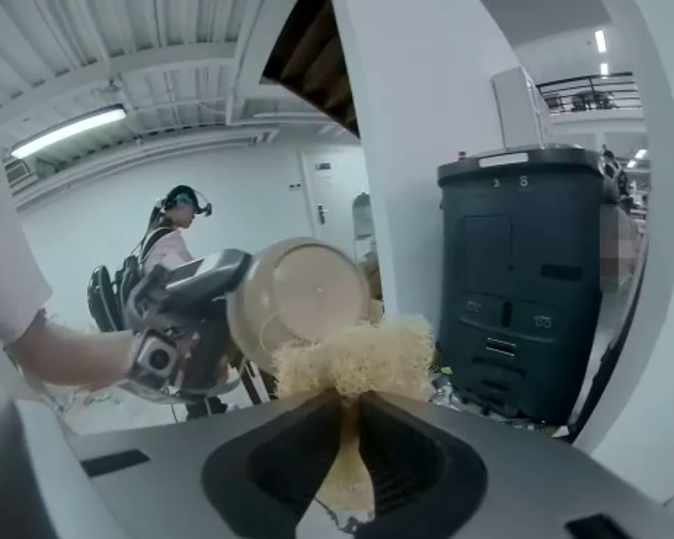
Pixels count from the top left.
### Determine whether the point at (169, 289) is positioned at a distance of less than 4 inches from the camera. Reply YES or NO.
NO

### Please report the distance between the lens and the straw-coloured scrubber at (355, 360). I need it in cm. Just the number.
10.0

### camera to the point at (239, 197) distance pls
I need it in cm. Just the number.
303.1

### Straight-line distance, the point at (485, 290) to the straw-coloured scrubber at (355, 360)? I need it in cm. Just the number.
69.6

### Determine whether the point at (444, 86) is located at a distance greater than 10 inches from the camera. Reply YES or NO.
YES

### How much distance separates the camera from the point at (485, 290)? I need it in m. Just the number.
0.615

